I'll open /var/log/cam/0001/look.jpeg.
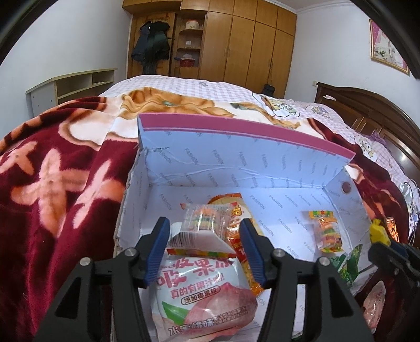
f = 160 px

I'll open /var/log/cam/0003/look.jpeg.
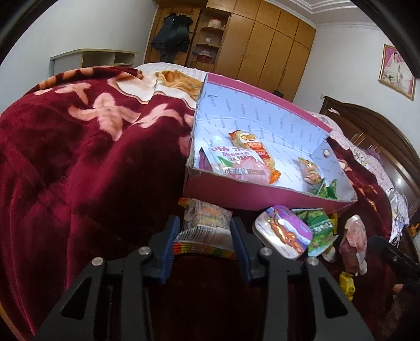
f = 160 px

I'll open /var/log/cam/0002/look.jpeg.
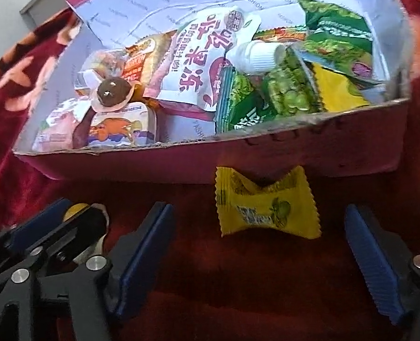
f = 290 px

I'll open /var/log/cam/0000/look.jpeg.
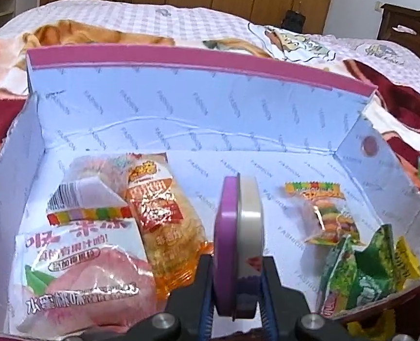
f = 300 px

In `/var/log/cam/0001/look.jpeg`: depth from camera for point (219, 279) It's roughly 9.3 cm from the lens.
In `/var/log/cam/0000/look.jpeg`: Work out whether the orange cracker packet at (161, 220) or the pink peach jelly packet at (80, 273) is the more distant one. The orange cracker packet is further away.
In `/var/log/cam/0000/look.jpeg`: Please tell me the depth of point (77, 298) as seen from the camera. I'd say 11.1 cm.
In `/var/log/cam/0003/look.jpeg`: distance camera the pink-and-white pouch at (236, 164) Somewhere near 16.3 cm.
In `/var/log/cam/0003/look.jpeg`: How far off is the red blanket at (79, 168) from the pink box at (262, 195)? Close to 19.2 cm.
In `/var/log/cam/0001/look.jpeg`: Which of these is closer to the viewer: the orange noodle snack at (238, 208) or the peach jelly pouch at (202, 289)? The peach jelly pouch, it seems.
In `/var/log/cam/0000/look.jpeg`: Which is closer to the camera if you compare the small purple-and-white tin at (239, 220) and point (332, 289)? The small purple-and-white tin at (239, 220) is closer.
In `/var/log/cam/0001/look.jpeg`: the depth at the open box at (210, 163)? Maybe 16.6 cm.
